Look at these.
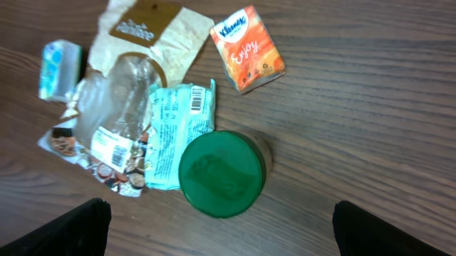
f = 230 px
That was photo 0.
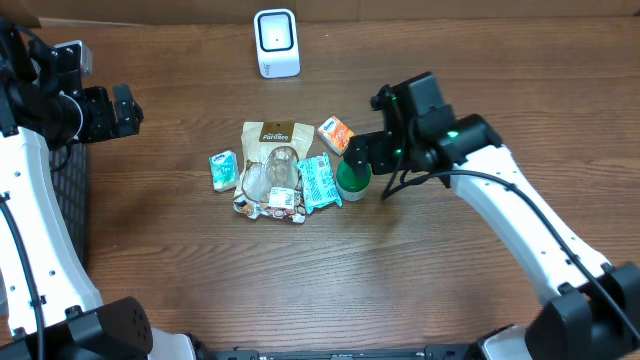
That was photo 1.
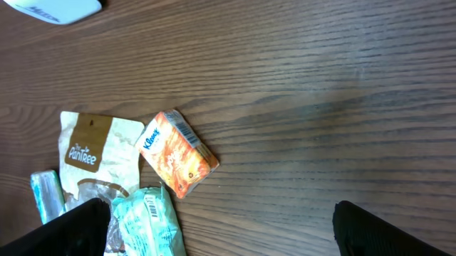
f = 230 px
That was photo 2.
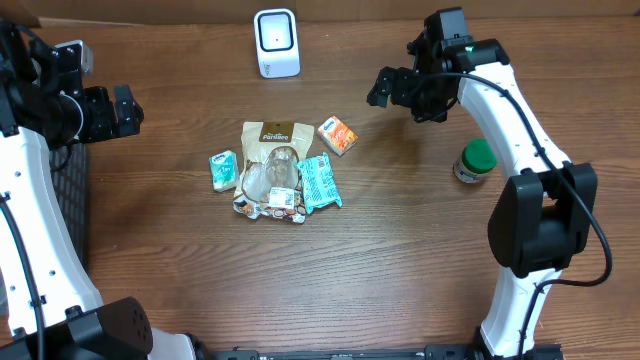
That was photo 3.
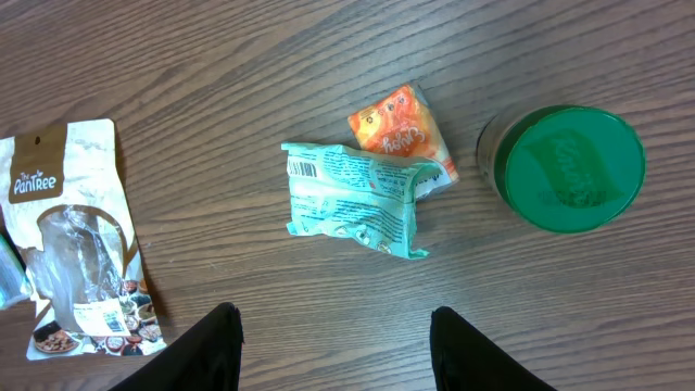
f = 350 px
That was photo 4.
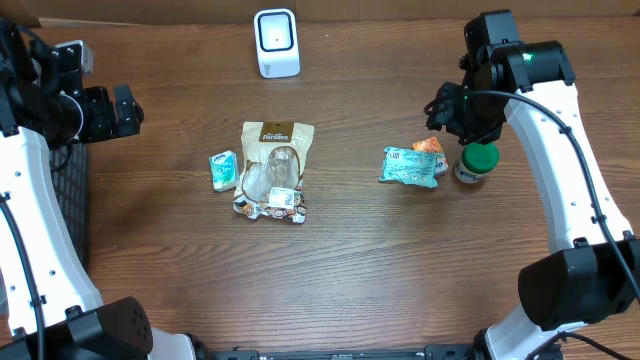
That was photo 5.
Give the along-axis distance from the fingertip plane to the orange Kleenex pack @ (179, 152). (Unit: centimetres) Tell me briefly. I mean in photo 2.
Roughly 11.3 centimeters.
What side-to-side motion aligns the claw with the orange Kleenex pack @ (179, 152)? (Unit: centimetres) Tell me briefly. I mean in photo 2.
Approximately 4.4 centimeters to the left.
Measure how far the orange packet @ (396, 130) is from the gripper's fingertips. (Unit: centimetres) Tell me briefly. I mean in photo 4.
That's about 16.9 centimeters.
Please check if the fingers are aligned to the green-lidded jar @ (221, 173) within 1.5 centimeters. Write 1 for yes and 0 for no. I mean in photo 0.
0
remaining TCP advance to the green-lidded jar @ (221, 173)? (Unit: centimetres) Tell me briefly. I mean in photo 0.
7.1 centimeters or so.
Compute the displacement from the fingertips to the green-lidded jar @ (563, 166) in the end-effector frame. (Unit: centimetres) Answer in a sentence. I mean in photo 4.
Shift 11.0 centimeters to the right, 1.0 centimeters up and 9.6 centimeters forward.
